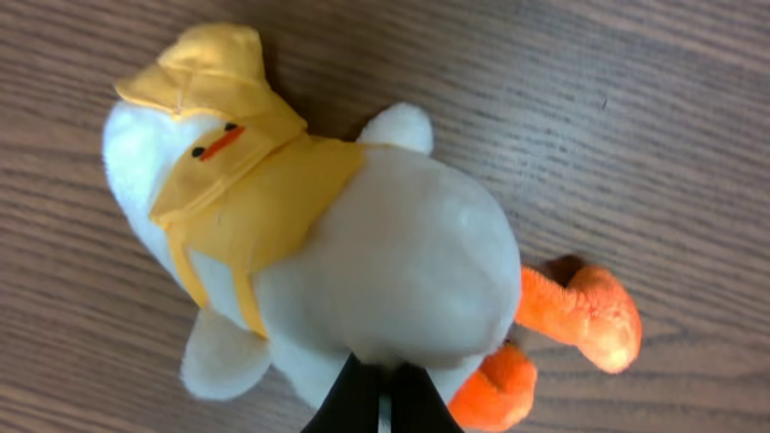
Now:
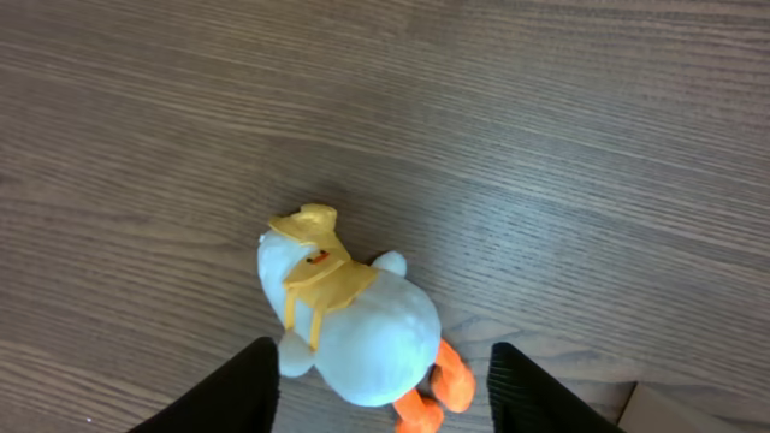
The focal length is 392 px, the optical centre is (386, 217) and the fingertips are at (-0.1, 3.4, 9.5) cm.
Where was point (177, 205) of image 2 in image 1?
[33, 75]
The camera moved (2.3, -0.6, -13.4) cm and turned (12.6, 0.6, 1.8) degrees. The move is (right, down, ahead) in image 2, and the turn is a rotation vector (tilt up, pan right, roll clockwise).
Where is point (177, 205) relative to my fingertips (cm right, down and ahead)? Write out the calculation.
Match in image 1: (33, 75)
Lens distortion: small
With the camera's turn undone = (33, 75) rotated by (-12.6, -0.6, -1.8) degrees = (41, 176)
Disparity in x = 41 - 177 = -136 px
Pixels from centre = 41 - 386 = -345 px
Depth = (focal length * move right - pixels from centre * move ahead) / disparity = (392 * 2.3 - (-345) * (-13.4)) / (-136) = (901.6 - 4623) / (-136) = -3721.4 / (-136) = 27.4 cm
Right of the camera = (x - centre x) * depth / focal length = (177 - 386) * 27.4 / 392 = -14.6 cm
Down from the camera = (y - centre y) * depth / focal length = (205 - 217) * 27.4 / 392 = -0.8 cm
From the fingertips = (right, down, depth) - fingertips = (-14.6, -0.8, 27.4) - (-0.1, 3.4, 9.5) = (-14.5, -4.2, 17.9) cm
If I closed now, would that point be between the fingertips? no
